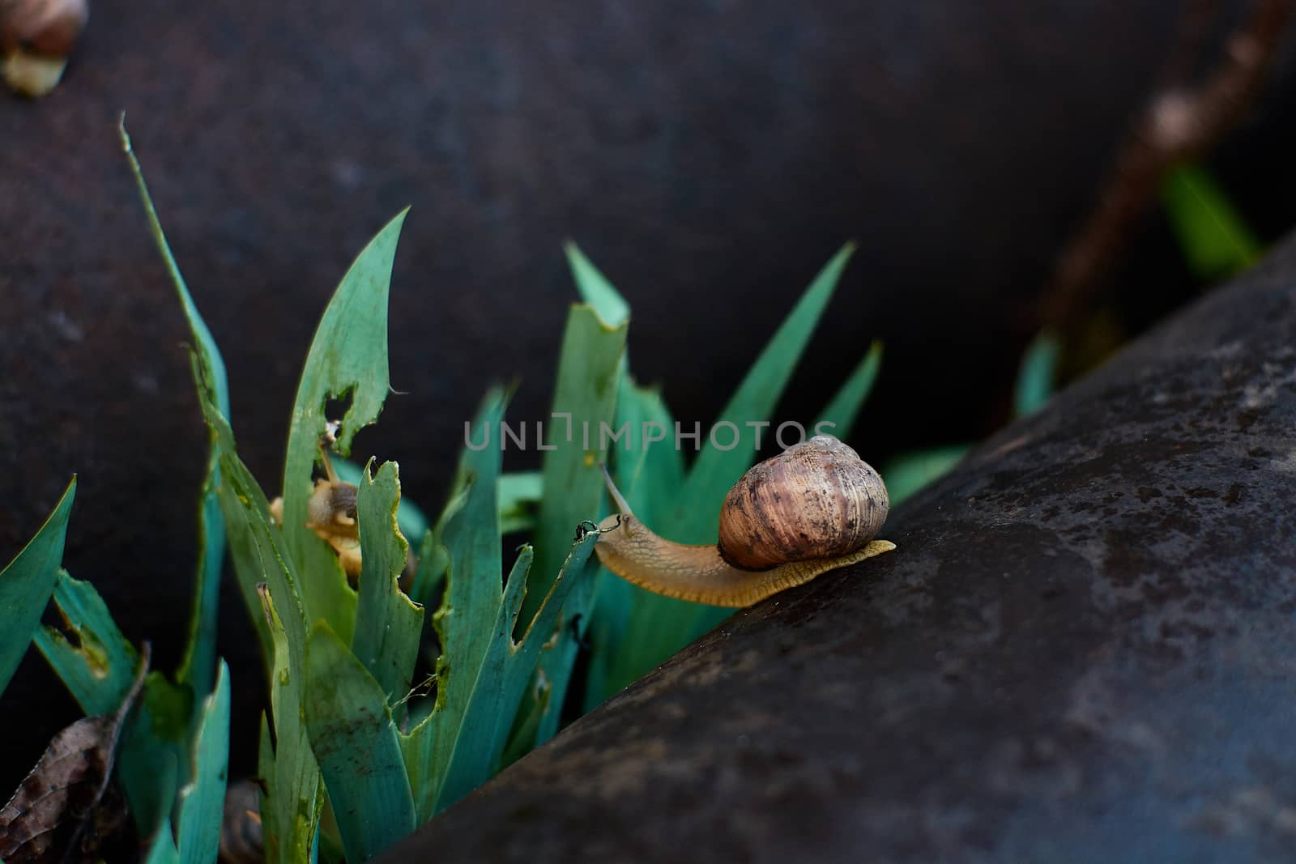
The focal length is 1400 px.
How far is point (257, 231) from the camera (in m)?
0.35
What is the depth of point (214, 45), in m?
0.35
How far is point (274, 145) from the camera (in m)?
0.35
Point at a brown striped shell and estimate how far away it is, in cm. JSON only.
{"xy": [803, 507], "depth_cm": 24.8}
